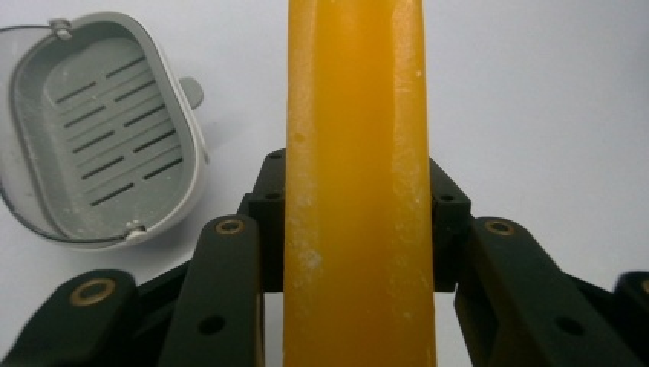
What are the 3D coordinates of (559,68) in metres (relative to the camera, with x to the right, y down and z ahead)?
(0.204, -0.099, 0.283)

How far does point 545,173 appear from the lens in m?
0.251

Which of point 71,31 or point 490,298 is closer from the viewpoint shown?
point 490,298

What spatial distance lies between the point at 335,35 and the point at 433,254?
0.193 ft

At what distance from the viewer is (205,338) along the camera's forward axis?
4.9cm

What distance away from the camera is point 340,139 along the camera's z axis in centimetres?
7.4

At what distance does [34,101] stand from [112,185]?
67 millimetres

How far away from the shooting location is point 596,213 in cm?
25.0

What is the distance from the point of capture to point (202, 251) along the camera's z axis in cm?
6.8

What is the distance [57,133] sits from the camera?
180mm

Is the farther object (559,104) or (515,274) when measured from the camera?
(559,104)

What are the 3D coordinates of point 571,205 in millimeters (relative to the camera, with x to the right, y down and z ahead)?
(188, 17, 248)

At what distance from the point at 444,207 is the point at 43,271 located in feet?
0.721

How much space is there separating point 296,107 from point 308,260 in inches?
1.37

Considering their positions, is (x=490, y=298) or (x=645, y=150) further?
(x=645, y=150)

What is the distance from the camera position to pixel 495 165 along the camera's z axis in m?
0.247

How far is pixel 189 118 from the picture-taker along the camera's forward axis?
0.167 meters
